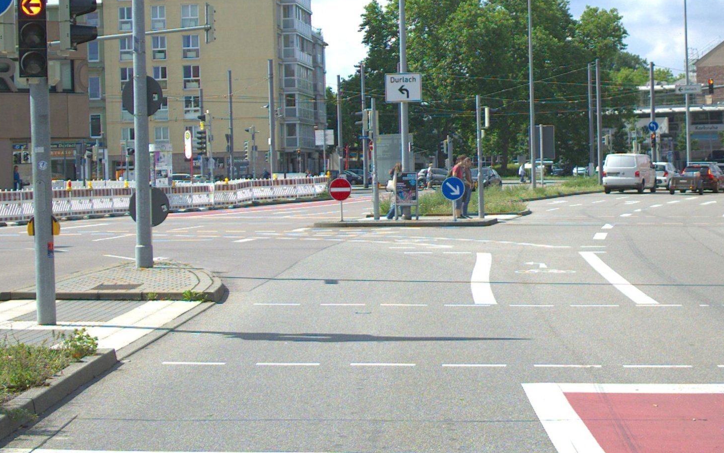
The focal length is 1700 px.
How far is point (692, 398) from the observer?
11276 millimetres

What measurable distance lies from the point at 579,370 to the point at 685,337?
2.79 meters

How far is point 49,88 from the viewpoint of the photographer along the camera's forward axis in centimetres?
6820

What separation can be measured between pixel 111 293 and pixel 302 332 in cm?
400

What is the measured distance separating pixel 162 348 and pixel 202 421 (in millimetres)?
4248

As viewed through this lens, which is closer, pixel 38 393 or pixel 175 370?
pixel 38 393

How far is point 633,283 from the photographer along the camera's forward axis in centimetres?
2271

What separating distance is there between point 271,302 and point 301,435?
31.1 ft

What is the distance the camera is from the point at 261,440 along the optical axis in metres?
9.58

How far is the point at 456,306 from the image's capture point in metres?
18.9

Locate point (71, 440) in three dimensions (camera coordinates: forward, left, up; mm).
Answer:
(9576, 1629, -1191)

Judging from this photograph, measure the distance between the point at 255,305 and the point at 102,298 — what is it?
1.76 meters

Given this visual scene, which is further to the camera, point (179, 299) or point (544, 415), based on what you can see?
point (179, 299)

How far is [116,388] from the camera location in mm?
11770

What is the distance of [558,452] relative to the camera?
9215mm

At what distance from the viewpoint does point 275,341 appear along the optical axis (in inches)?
595

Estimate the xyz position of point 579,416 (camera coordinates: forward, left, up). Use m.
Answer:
(10.47, -1.34, -1.16)

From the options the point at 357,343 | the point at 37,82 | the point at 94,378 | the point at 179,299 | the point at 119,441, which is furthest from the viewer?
the point at 37,82

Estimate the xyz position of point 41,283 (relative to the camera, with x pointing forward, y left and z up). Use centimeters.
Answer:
(2261, 426, -75)

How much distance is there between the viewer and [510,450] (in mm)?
9258

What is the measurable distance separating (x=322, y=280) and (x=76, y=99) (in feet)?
154

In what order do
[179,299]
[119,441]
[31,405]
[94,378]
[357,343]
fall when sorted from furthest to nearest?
[179,299], [357,343], [94,378], [31,405], [119,441]

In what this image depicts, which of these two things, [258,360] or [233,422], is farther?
[258,360]
